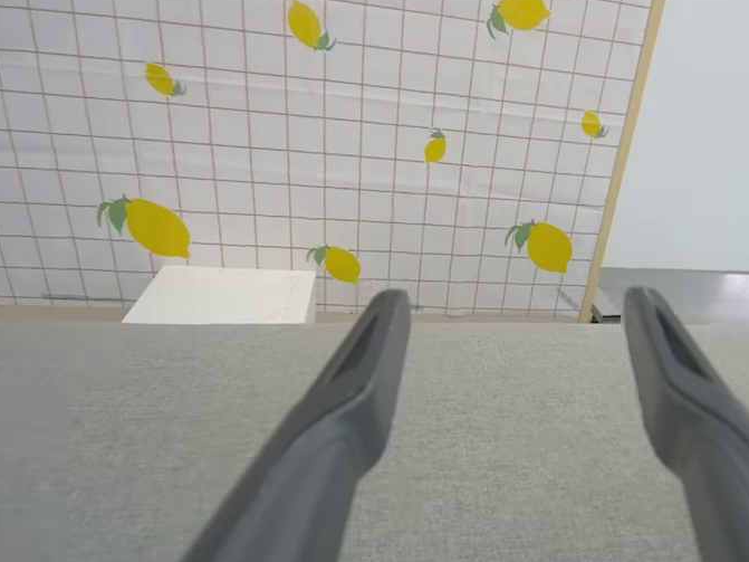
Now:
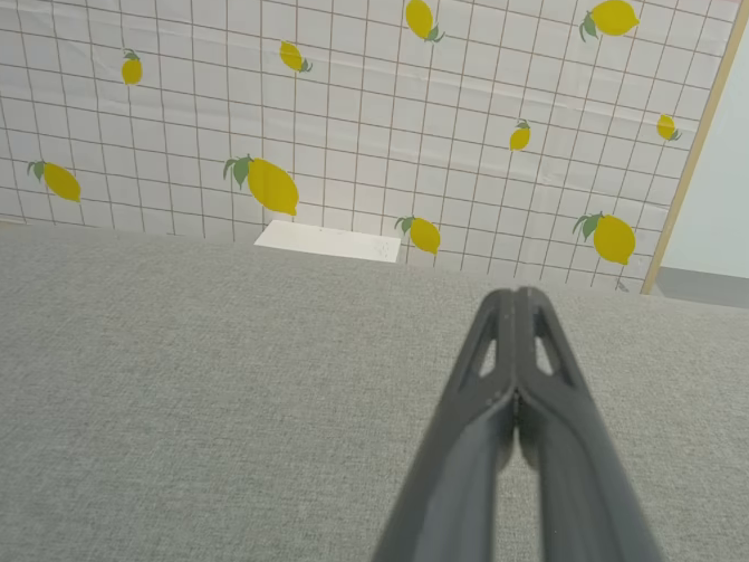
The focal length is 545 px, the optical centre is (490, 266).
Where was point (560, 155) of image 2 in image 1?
[482, 164]
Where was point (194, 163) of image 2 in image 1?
[62, 211]
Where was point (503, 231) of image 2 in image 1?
[430, 251]
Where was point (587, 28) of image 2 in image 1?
[495, 23]
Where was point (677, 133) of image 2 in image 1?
[603, 129]
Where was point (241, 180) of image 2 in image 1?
[120, 225]
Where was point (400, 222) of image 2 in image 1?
[312, 254]
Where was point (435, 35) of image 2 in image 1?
[326, 42]
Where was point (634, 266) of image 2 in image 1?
[574, 273]
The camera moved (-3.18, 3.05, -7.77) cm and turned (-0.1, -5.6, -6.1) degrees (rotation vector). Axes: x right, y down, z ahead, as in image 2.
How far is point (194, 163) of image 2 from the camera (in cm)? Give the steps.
Same point in image 1: (62, 211)
Lens distortion: too large to triangulate
Depth ≈ 87.6 cm
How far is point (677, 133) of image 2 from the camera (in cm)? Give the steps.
Same point in image 1: (603, 129)
Lens distortion: small
With the camera's turn undone = (603, 129) rotated by (0.1, 5.6, 6.1) degrees = (674, 140)
Parallax in y = 140 − 133 = 7 px, too small to triangulate
Depth ≈ 88.9 cm
